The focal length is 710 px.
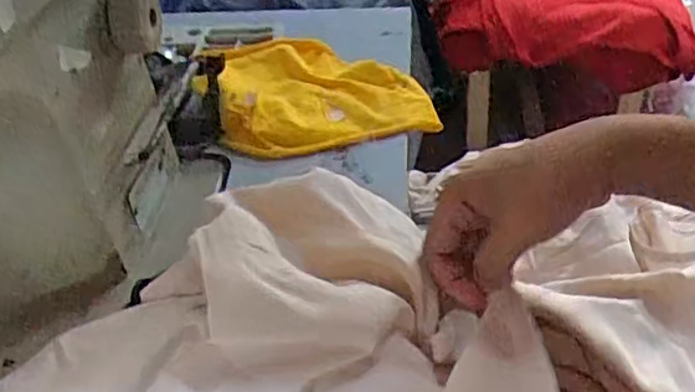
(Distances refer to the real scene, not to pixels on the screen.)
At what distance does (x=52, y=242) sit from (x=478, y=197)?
9.46 inches

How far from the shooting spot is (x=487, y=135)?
1.326 metres

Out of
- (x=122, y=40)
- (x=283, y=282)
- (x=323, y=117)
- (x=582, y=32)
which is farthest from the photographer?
(x=582, y=32)

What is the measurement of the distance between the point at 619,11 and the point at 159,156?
0.984 metres

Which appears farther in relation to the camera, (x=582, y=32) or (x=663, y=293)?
(x=582, y=32)

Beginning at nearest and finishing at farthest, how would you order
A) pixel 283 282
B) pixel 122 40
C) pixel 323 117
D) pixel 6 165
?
1. pixel 283 282
2. pixel 6 165
3. pixel 122 40
4. pixel 323 117

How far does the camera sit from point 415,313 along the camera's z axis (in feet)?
1.230

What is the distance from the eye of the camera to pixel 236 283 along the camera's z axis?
0.315m

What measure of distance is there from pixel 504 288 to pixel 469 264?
0.022m

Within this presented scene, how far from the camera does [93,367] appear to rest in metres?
0.343

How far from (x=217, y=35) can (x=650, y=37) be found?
815 mm

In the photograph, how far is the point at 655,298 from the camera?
567mm

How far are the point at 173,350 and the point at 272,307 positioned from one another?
0.061 m

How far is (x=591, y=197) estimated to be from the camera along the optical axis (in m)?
0.358

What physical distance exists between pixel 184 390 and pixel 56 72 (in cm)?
17.2

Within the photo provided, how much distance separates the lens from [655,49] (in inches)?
46.63

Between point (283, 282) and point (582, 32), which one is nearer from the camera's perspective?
point (283, 282)

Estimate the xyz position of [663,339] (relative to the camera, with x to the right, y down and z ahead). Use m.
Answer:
(0.244, 0.111, 0.545)

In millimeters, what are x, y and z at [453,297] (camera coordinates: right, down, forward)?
(57, 54, 378)

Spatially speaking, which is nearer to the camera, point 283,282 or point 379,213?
point 283,282

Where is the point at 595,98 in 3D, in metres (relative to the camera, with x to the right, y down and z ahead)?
(0.449, -0.177, 1.281)

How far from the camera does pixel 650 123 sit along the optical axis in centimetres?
35.0

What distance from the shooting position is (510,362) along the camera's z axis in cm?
35.1
